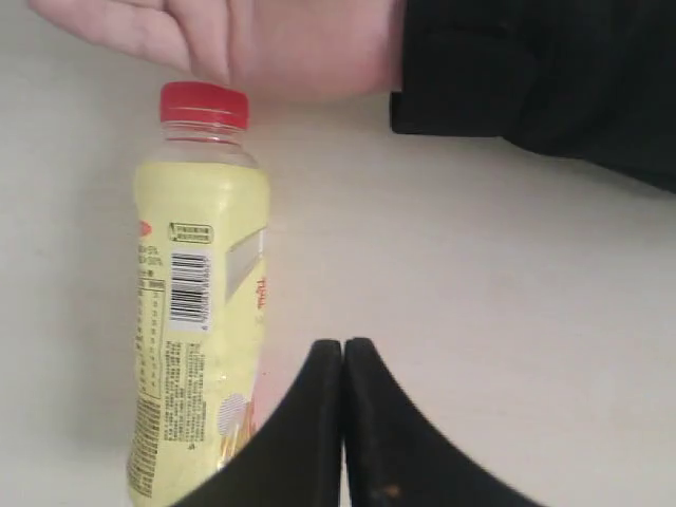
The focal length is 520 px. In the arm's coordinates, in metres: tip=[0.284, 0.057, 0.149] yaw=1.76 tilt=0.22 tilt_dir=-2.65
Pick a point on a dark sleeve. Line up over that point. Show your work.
Dark sleeve: pixel (566, 78)
Spot straight below the gripper: (354, 252)
Offset right in the picture ≈ 0.069 m
Offset up in the picture ≈ 0.077 m
Picture right, in the arm's axes = (cos(yaw), sin(yaw)) = (cos(1.76), sin(1.76)) = (-0.188, 0.982)
Picture up, in the arm's axes = (-sin(yaw), cos(yaw)) = (-0.982, -0.188)
Move = offset right × picture right + offset up × picture up = 0.069 × (-0.188, 0.982) + 0.077 × (-0.982, -0.188) = (-0.089, 0.053) m
Goal = tip + move = (0.284, 0.057) + (-0.089, 0.053) = (0.195, 0.110) m
Distance to move = √((-0.089)² + 0.053²) = 0.104 m
Lined up before moving (within 0.02 m)? 0.104 ≥ 0.02, so no
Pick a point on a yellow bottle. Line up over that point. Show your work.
Yellow bottle: pixel (203, 192)
Spot straight below the gripper: (354, 252)
Offset right in the picture ≈ -0.066 m
Offset up in the picture ≈ 0.034 m
Picture right, in the arm's axes = (cos(yaw), sin(yaw)) = (cos(1.76), sin(1.76)) = (-0.188, 0.982)
Picture up, in the arm's axes = (-sin(yaw), cos(yaw)) = (-0.982, -0.188)
Move = offset right × picture right + offset up × picture up = -0.066 × (-0.188, 0.982) + 0.034 × (-0.982, -0.188) = (-0.021, -0.071) m
Goal = tip + move = (0.284, 0.057) + (-0.021, -0.071) = (0.263, -0.014) m
Distance to move = √((-0.021)² + (-0.071)²) = 0.074 m
Lined up before moving (within 0.02 m)? 0.074 ≥ 0.02, so no
